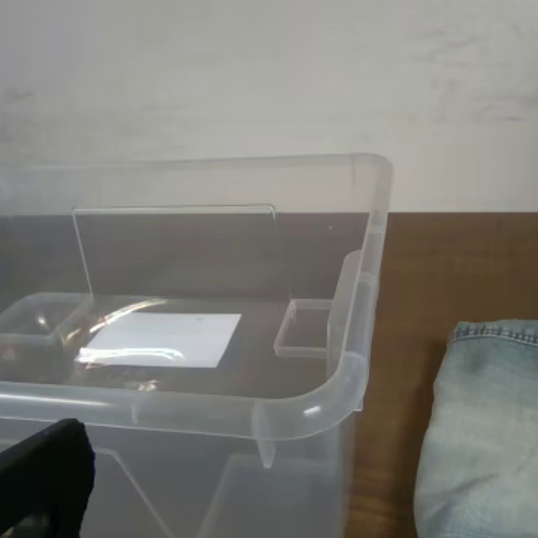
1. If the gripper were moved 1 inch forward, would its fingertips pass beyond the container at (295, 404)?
No
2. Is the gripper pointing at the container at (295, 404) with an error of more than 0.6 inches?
Yes
